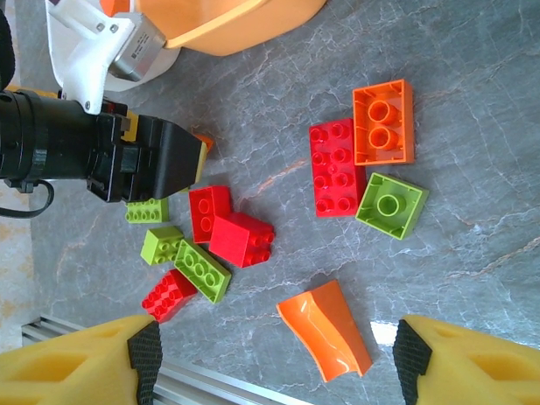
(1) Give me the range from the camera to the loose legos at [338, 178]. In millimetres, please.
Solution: 224 millimetres.
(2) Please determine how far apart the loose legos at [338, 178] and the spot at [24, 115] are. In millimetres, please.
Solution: 196 millimetres.
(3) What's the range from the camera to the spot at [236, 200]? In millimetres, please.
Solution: 307 millimetres.
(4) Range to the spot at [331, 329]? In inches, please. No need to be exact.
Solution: 9 inches.
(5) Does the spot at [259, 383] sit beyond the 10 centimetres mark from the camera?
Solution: Yes.
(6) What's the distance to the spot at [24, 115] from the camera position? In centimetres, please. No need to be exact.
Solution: 20 centimetres.
